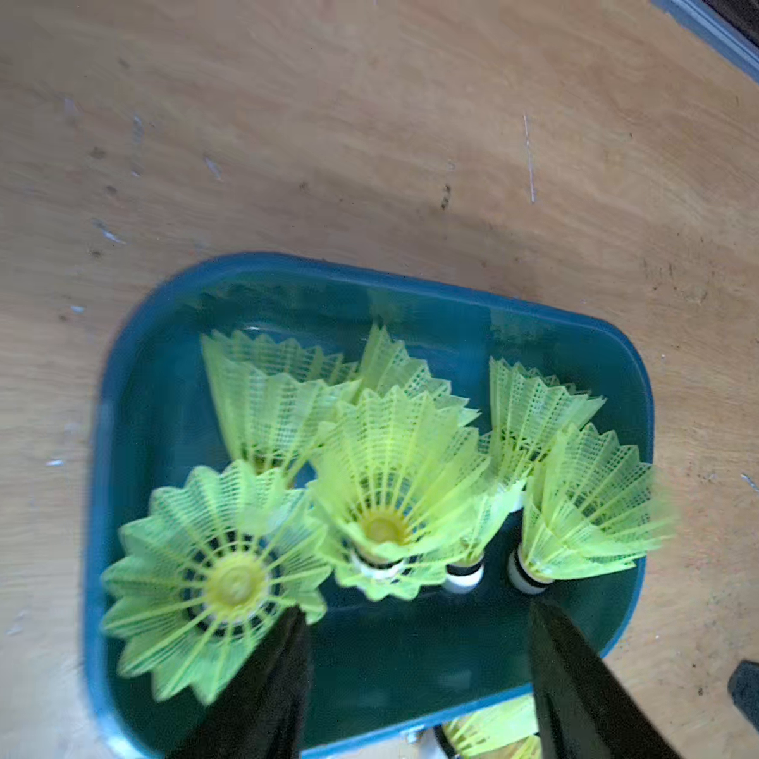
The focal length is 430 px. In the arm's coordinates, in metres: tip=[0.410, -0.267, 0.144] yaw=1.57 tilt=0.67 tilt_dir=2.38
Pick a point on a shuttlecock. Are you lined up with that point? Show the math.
Shuttlecock: at (222, 562)
Spot straight below the gripper: (314, 525)
Gap right in the picture ≈ -0.032 m
Gap up in the picture ≈ -0.010 m
Picture right, in the arm's axes = (cos(yaw), sin(yaw)) = (cos(1.57), sin(1.57)) = (0.001, 1.000)
Picture up, in the arm's axes = (-sin(yaw), cos(yaw)) = (-1.000, 0.001)
Move = gap right × picture right + gap up × picture up = -0.032 × (0.001, 1.000) + (-0.010) × (-1.000, 0.001) = (0.010, -0.032) m
New position = tip + move = (0.410, -0.267) + (0.010, -0.032) = (0.420, -0.299) m
Distance to move = √(0.010² + (-0.032)²) = 0.034 m
Lined up (within 0.02 m)? 0.034 ≥ 0.02, so no
